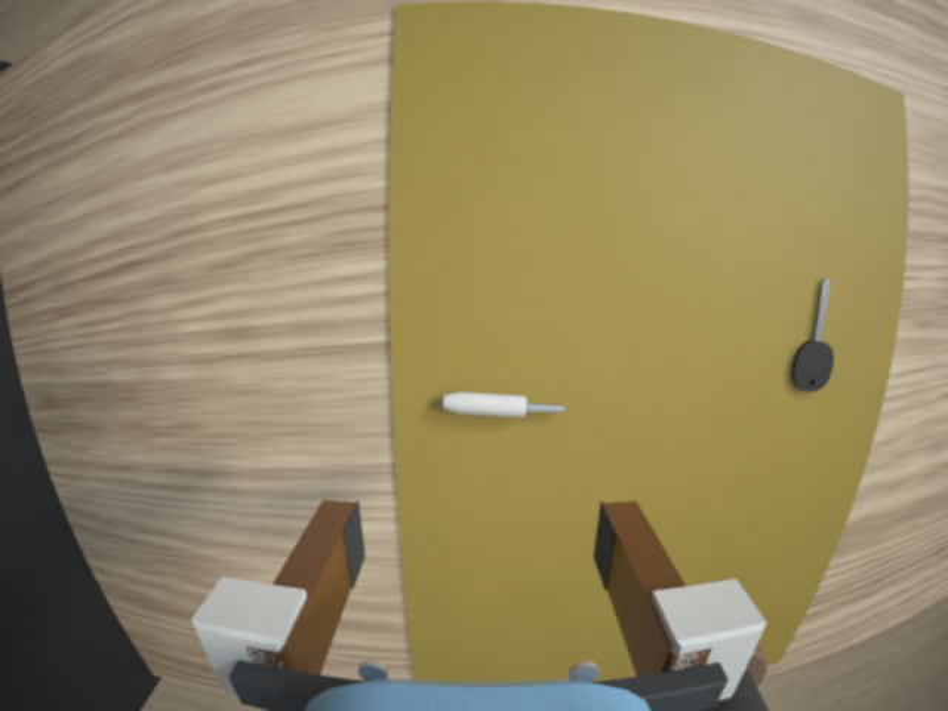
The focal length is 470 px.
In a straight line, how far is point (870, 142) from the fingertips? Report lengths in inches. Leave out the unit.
11
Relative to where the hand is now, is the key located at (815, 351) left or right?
right
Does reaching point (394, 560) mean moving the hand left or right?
left
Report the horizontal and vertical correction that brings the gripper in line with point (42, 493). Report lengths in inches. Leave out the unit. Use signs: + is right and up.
(-13, -3)
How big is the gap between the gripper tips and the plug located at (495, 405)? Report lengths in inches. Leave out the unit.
3
